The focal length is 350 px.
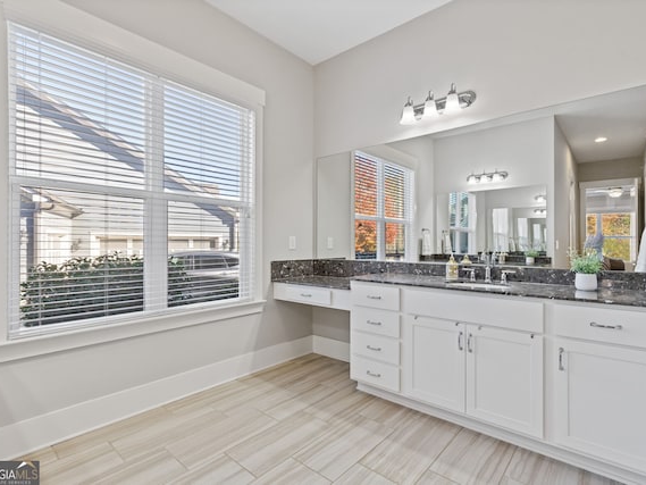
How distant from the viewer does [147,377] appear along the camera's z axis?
2.42m

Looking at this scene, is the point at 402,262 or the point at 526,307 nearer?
the point at 526,307

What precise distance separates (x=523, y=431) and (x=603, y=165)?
166cm

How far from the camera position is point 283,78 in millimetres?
3335

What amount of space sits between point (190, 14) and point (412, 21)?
174cm

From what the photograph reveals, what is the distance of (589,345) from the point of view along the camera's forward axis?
169 cm

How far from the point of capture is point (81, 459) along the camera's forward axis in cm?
188

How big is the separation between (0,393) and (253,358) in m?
1.64

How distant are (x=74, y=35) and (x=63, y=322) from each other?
165 cm

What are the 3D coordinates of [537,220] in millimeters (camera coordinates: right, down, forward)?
(1437, -144, 2345)

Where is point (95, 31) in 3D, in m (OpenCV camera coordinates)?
(-1.35, -1.26, 2.15)

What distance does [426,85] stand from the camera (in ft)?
9.29

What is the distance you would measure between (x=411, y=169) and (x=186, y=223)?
185cm

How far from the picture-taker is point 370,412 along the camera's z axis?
236 centimetres

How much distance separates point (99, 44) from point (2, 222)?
1.17 metres

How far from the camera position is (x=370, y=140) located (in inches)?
126

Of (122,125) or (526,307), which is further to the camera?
(122,125)

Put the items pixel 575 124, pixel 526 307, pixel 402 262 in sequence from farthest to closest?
1. pixel 402 262
2. pixel 575 124
3. pixel 526 307

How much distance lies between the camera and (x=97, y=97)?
86.1 inches

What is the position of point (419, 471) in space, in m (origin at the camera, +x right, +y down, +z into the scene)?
(0.48, 1.14, 1.75)

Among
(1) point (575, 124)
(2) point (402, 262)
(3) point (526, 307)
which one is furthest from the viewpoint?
(2) point (402, 262)

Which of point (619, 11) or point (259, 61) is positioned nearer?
point (619, 11)

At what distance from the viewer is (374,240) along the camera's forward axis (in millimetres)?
3266
